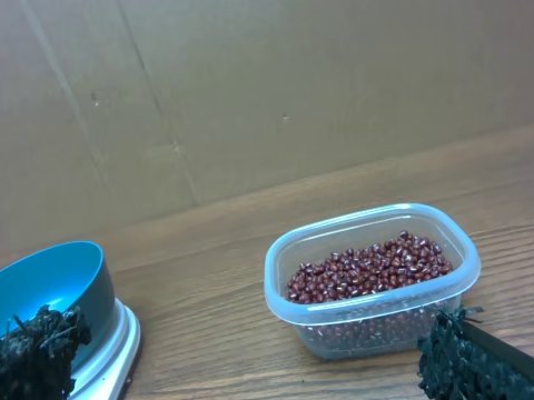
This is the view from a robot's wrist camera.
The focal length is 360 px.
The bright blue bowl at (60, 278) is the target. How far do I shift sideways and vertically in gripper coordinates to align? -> Left 0.224 metres, down 0.181 metres.
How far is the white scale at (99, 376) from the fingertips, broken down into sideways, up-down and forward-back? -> Left 0.139 metres, down 0.204 metres, forward 0.150 metres.
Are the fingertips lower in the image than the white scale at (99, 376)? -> No.
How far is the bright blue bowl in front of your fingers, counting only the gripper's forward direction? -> ~0.259 metres.
